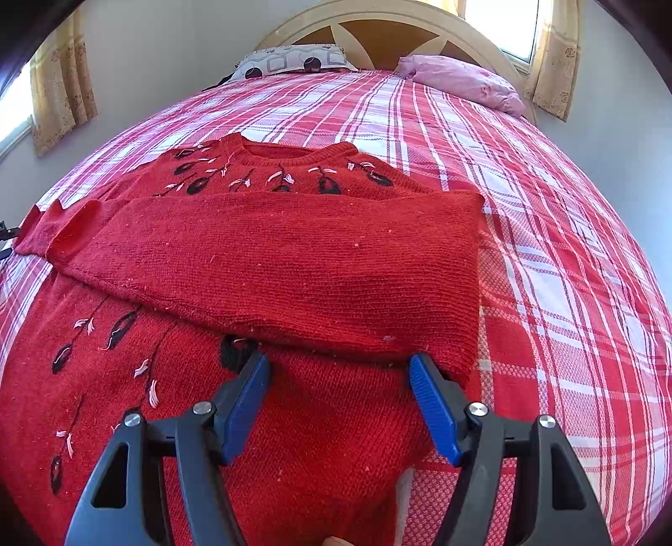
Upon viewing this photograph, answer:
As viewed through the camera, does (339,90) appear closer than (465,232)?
No

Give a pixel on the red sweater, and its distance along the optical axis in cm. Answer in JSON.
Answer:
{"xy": [269, 261], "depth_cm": 13.8}

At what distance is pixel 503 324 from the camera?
0.435 feet

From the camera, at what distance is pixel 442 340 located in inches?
4.33

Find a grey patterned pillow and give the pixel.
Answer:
[290,61]

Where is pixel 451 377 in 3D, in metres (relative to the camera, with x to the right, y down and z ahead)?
(0.050, 0.039, 0.102)

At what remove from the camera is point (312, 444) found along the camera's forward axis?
9.0cm

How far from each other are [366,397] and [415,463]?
3.7 centimetres

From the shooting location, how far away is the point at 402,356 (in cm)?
11.2

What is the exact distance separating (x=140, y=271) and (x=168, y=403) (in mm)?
93

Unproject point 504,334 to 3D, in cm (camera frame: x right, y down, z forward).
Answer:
(9.8, 2.7, 12.8)

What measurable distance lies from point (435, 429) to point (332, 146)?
278mm

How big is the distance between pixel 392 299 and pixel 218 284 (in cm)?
9.1

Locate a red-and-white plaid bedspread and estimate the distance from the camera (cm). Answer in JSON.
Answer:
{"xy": [547, 211], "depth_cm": 23.7}

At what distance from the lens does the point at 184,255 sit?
0.142 metres

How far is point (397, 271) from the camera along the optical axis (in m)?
0.129

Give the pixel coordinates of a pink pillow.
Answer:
(463, 82)

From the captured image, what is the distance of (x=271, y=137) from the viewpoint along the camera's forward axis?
0.295 meters

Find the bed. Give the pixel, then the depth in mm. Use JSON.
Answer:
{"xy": [547, 177], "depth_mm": 319}

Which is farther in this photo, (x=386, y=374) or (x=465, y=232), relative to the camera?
(x=465, y=232)

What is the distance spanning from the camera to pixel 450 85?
2.379 ft

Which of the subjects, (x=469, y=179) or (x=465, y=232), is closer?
(x=465, y=232)
